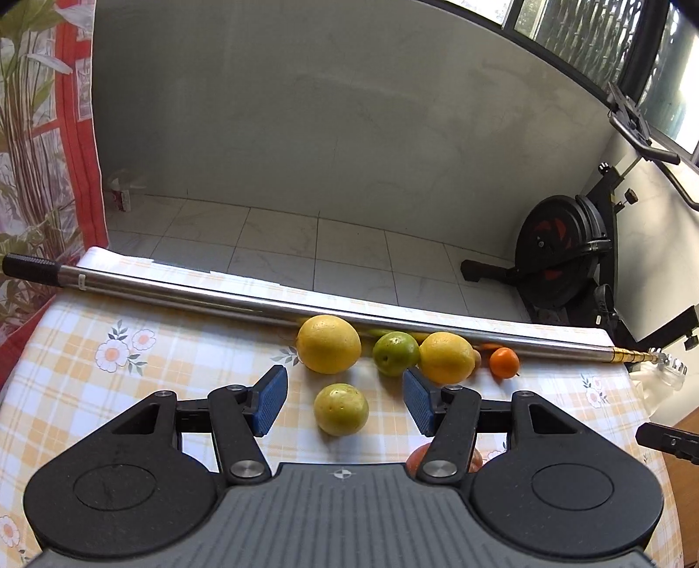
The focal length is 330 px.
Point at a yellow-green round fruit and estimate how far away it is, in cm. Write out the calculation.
Position in the image: (340, 409)
Opposite edges: (314, 414), (367, 404)
Size in the image = sqrt((367 - 314)^2 + (414 - 404)^2) = 54 px
True size: about 4.6 cm
Distance = focal length * true size / size in the image = 330 * 4.6 / 54 = 28.1 cm
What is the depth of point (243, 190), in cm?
129.0
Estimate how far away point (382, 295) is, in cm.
116.6
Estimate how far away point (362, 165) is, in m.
1.230
